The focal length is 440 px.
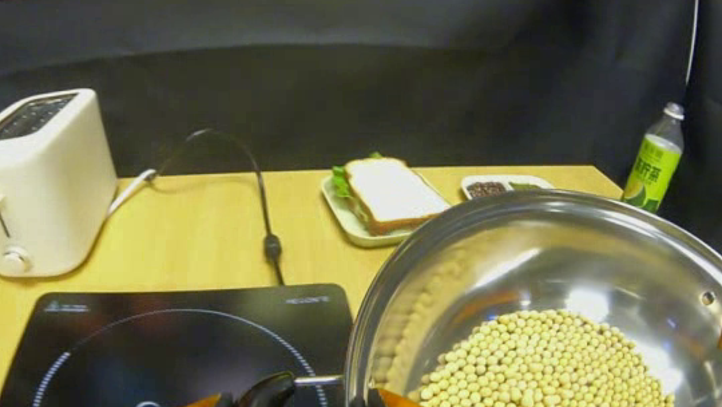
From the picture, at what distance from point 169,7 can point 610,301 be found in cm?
63.6

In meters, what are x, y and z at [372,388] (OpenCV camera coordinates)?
(0.005, 0.071, 0.132)

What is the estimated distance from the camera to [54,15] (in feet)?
1.434

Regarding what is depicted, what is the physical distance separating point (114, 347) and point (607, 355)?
0.323m

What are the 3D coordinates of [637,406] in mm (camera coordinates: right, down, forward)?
(160, 125, 177)

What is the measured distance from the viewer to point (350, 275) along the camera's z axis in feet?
1.371

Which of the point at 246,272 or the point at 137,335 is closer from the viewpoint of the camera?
the point at 137,335

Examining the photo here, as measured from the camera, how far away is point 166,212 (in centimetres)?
48.1

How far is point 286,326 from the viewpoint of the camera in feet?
0.973

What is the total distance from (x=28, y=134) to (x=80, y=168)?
8.0 cm

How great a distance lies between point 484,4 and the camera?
2.042 ft

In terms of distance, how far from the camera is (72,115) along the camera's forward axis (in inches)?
13.99

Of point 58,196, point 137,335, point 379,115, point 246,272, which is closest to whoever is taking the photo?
point 137,335

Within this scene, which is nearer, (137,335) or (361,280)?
(137,335)

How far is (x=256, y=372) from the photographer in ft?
0.834

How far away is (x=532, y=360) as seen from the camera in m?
0.201

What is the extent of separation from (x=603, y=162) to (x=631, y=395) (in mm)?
715

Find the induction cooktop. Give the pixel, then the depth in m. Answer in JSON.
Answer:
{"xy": [182, 368], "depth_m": 0.246}
